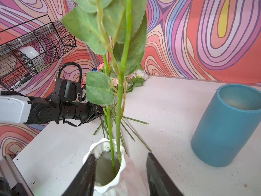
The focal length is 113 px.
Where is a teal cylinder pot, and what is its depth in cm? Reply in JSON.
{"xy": [229, 126], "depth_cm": 21.8}
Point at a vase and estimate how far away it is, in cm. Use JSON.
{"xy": [121, 168], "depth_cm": 15.9}
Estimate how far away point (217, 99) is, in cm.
21.9
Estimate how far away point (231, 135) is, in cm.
22.8
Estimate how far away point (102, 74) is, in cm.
11.8
